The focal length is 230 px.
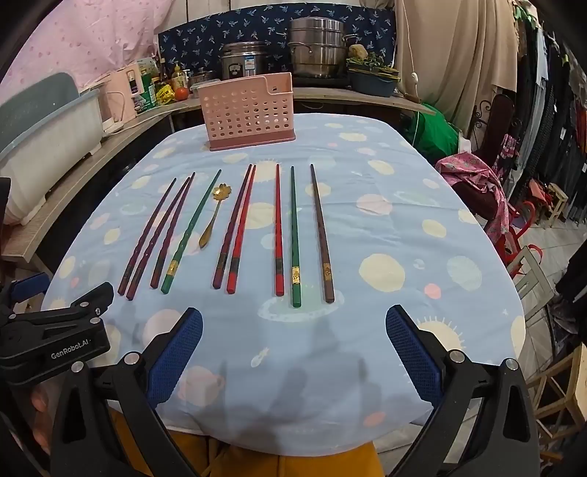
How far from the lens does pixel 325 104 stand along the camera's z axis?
2.673 feet

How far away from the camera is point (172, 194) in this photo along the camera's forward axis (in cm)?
32.6

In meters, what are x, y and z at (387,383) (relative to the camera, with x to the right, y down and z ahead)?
(0.071, 0.106, 0.143)

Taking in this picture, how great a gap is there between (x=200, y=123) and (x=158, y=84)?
0.429 metres

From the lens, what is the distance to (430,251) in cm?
22.8

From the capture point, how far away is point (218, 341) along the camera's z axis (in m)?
0.171

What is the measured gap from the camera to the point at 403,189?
1.013 feet

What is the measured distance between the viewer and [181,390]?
0.140 metres

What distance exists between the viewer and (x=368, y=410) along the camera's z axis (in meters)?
0.130

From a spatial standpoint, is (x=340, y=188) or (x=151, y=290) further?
(x=340, y=188)

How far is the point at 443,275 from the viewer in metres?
0.205

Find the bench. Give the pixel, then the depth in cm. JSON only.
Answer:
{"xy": [155, 117], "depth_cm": 54.7}

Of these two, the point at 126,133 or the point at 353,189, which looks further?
the point at 126,133

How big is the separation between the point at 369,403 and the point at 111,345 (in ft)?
0.804

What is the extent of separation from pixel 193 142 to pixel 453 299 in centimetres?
60.4

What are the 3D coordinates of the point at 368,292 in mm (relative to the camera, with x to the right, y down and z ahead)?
(67, 42, 199)

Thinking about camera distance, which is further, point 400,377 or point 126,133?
point 126,133

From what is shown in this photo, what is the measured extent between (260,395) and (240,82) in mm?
462
